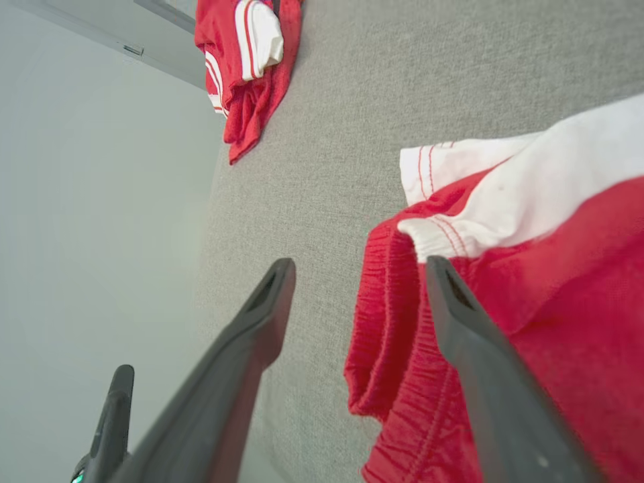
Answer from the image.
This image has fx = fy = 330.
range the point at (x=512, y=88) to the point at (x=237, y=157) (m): 0.31
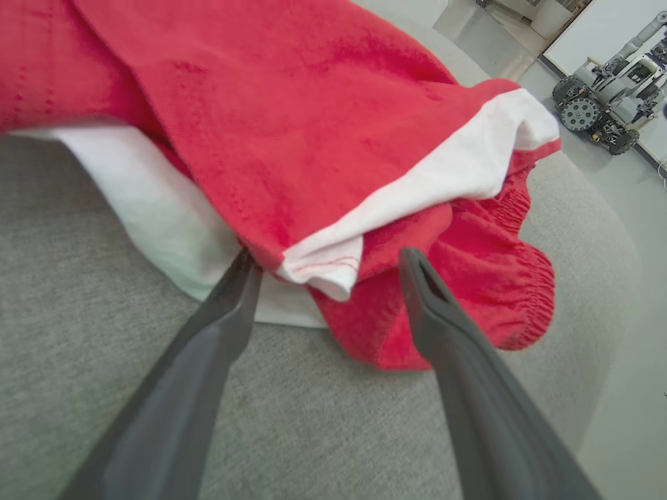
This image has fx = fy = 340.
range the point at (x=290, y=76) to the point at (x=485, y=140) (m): 0.09
